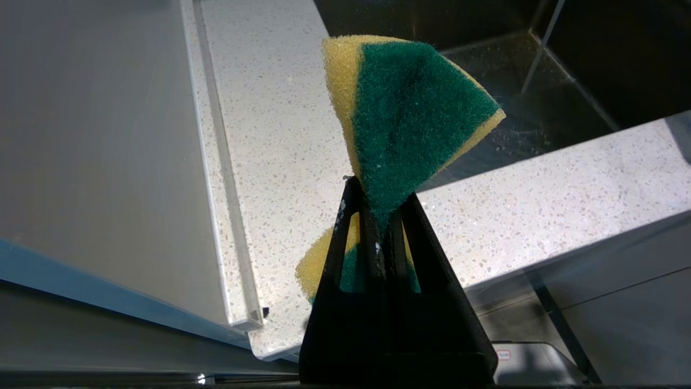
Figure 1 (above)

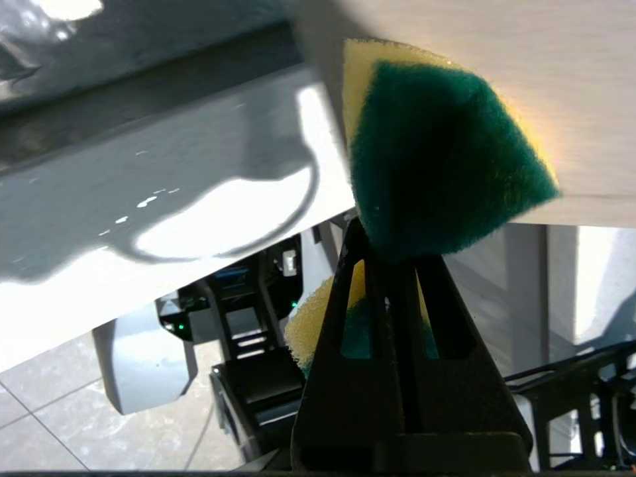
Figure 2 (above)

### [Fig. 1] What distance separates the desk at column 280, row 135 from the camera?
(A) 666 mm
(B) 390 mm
B

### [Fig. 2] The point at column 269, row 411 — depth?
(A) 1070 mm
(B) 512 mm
B

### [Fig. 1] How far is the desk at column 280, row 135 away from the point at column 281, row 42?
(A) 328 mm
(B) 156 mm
B

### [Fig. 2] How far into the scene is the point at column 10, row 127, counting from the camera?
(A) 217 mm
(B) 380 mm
B

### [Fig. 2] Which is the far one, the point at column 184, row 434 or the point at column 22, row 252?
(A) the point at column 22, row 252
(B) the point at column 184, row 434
B

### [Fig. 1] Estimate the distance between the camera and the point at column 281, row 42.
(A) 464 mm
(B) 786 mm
A

